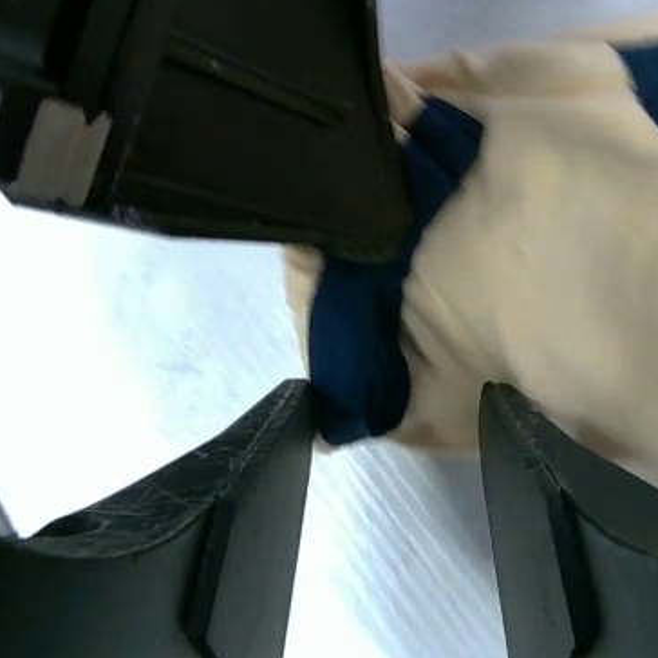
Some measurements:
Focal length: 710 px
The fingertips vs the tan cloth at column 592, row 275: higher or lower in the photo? lower
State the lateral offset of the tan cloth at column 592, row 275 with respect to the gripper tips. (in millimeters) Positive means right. 41
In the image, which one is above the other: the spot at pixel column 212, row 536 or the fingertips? the fingertips
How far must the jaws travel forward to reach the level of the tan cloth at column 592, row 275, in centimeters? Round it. 1
